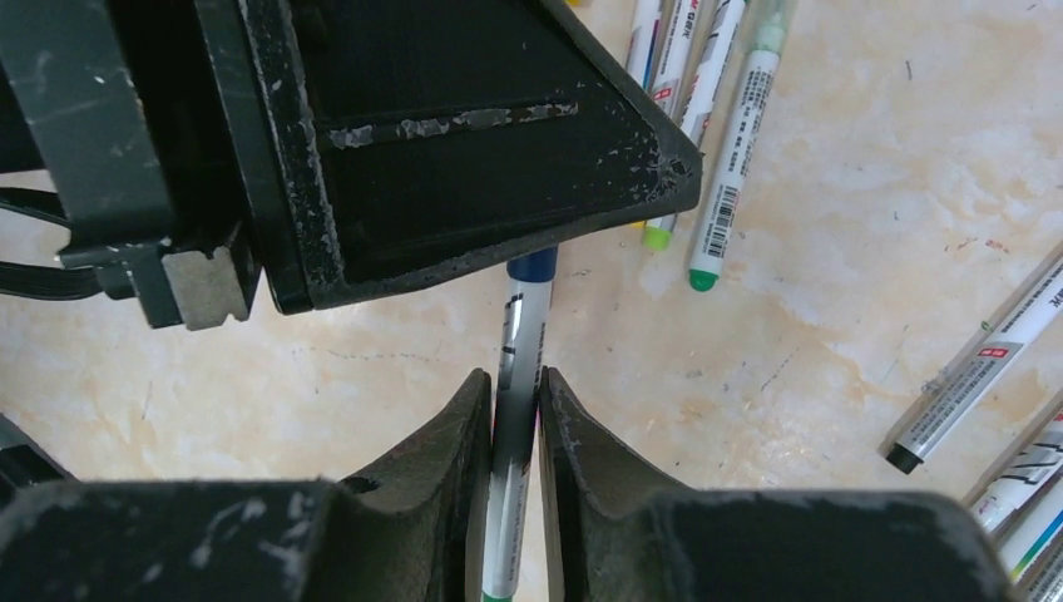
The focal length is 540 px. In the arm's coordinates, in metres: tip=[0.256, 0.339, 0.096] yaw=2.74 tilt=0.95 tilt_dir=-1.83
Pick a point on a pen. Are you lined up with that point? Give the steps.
Pen: pixel (533, 269)
Going straight down, the gripper lands at: (517, 379)
Offset right in the image: about 0.008 m
Offset up in the image: about 0.028 m
Image right, in the arm's axes = (cos(yaw), sin(yaw)) = (cos(2.74), sin(2.74)) = (-0.920, 0.391)
Image up, in the arm's axes = (-sin(yaw), cos(yaw)) = (-0.391, -0.920)
Move = offset right * image right + offset up * image up = 0.008 * (-0.920, 0.391) + 0.028 * (-0.391, -0.920) = (-0.018, -0.023) m
Goal = tip + move = (0.256, 0.339) + (-0.018, -0.023) = (0.238, 0.316) m
Distance to move = sqrt((-0.018)^2 + (-0.023)^2) = 0.029 m
Lined up (within 0.02 m)? 0.029 >= 0.02, so no
